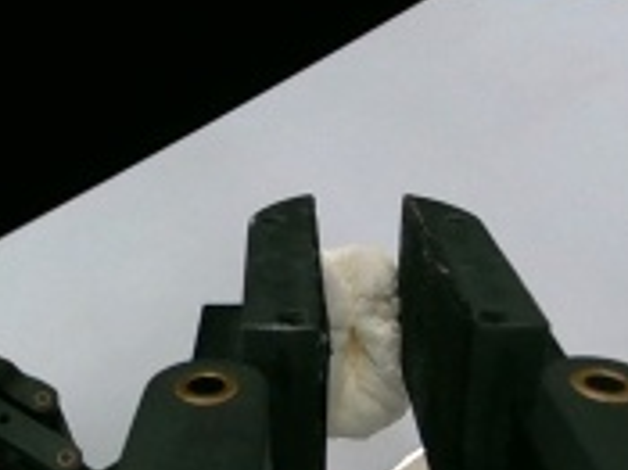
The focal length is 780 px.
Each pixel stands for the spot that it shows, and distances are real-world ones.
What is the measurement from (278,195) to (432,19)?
0.204m

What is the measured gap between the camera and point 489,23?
0.530 metres

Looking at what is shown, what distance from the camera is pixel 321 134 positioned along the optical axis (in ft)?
1.600

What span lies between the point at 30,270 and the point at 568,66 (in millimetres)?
344

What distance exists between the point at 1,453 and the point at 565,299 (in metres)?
0.220

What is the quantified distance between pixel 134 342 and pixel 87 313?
0.153 feet

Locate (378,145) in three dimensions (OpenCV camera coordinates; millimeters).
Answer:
(37, -53, 457)

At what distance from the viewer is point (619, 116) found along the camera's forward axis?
1.326 feet

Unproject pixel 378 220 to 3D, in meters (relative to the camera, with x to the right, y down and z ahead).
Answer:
(0.033, -0.008, 0.403)

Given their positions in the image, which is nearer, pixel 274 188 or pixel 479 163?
pixel 479 163

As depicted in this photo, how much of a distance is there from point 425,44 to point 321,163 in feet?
0.447

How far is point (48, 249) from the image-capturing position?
1.593 feet

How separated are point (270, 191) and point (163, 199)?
3.10 inches

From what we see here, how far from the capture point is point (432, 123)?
45.6 centimetres

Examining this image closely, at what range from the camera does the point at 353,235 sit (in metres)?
0.401

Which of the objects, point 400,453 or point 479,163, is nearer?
point 400,453

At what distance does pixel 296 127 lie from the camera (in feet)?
1.660

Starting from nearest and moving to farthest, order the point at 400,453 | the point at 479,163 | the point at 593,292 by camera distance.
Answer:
1. the point at 400,453
2. the point at 593,292
3. the point at 479,163

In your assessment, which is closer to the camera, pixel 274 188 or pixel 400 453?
pixel 400 453

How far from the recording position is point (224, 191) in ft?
1.548

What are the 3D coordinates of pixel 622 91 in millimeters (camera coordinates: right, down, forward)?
(165, -77, 419)

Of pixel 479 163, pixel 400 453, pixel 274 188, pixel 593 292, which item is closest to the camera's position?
pixel 400 453

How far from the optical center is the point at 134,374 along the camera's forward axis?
37.1cm
